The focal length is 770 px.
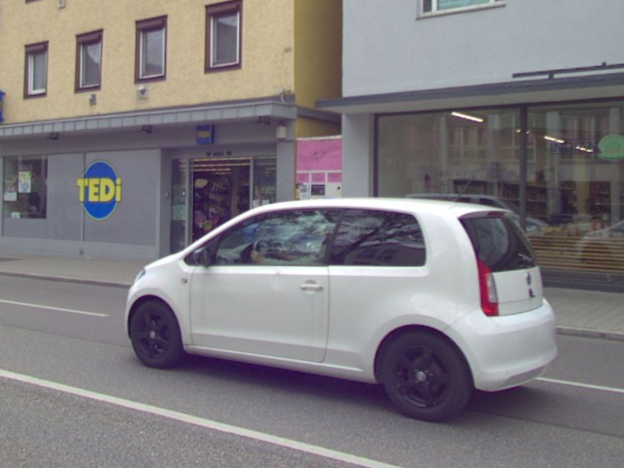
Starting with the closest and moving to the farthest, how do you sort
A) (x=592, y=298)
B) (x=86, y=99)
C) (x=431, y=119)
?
(x=592, y=298)
(x=431, y=119)
(x=86, y=99)

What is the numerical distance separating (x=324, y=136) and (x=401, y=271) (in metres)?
10.2

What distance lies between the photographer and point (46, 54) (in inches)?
785

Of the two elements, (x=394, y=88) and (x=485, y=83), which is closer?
(x=485, y=83)

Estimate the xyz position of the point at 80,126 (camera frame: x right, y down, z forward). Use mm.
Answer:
(-5612, -2508, 17857)

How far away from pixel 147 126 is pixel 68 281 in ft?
14.5

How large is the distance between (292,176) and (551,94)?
513cm

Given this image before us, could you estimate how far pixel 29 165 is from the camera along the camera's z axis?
2195 cm

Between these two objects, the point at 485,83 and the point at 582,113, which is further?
the point at 582,113

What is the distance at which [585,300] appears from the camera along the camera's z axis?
4.79m

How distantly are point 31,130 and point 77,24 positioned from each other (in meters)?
3.01

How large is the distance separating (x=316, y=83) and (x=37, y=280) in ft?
23.1

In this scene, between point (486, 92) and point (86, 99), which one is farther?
point (86, 99)

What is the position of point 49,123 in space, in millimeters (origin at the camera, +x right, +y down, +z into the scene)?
(-6601, -2704, 18398)

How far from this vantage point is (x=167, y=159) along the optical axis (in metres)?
17.8

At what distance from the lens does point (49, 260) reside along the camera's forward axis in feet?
61.2

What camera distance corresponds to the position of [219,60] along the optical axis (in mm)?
16826

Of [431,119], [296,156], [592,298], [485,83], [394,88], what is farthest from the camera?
[431,119]

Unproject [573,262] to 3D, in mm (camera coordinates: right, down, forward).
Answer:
(1502, 148, 4841)

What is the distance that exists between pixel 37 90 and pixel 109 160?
381cm

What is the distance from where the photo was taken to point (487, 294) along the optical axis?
496cm

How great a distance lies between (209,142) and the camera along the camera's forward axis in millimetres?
16567

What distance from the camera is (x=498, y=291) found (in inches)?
195
